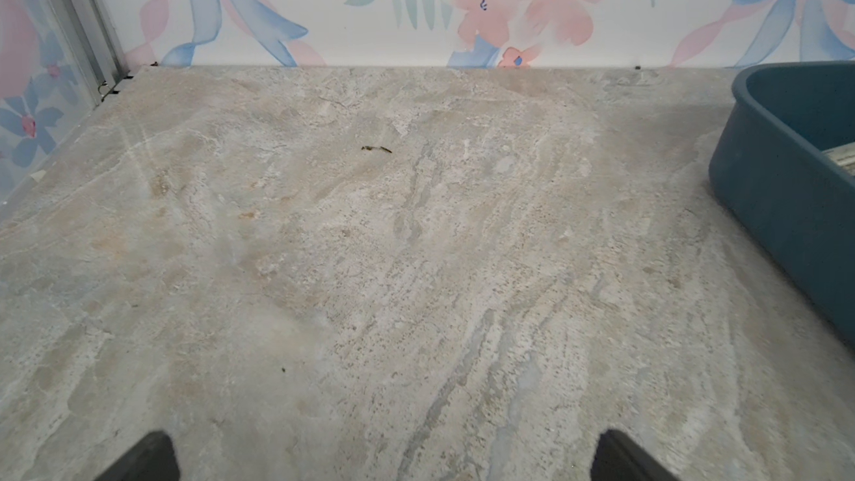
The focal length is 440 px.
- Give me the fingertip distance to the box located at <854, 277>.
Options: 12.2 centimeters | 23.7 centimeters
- 23.7 centimeters
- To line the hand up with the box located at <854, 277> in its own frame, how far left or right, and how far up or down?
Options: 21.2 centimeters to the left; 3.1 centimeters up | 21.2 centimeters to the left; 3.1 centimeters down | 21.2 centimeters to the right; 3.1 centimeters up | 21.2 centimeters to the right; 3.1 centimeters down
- 21.2 centimeters to the right; 3.1 centimeters down
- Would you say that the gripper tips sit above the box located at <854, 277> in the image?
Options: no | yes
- no
